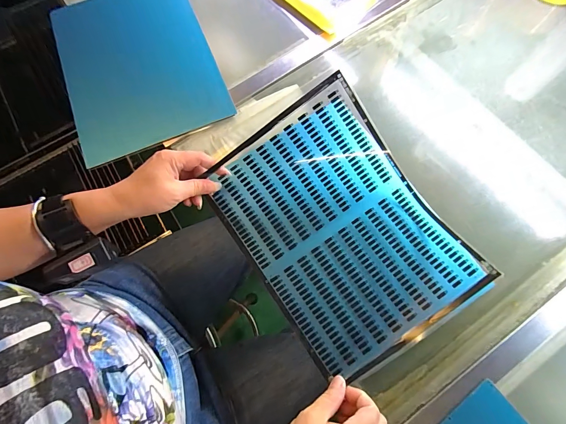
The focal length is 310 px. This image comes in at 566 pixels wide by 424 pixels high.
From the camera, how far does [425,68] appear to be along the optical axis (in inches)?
19.84

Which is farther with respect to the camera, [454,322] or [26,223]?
[454,322]

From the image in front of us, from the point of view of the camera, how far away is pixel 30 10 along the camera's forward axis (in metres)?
1.337

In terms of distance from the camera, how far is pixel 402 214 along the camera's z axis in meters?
0.418

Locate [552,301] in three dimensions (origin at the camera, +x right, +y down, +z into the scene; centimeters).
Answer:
(33.2, 11.0, 38.5)

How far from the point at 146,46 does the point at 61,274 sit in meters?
0.502

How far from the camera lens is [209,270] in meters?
0.557

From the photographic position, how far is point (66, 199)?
351mm

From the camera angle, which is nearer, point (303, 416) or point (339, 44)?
point (303, 416)

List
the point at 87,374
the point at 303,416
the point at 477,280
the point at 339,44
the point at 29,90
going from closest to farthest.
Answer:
1. the point at 87,374
2. the point at 303,416
3. the point at 477,280
4. the point at 339,44
5. the point at 29,90

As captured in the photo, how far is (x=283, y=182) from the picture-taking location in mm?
427

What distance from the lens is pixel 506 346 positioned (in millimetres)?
376

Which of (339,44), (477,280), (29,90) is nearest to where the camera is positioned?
(477,280)

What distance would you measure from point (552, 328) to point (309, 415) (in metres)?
0.311

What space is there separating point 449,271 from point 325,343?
6.93 inches

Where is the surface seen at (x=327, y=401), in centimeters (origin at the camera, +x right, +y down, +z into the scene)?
(4.9, 21.0, 34.4)

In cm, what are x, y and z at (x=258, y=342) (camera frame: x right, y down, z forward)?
(-4.4, 22.9, 54.7)

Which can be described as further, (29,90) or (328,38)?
(29,90)

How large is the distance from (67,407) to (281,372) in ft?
1.180

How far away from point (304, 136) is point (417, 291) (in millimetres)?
240

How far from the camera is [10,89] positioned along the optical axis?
3.886 feet

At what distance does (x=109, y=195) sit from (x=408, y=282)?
0.376 meters

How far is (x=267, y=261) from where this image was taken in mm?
420
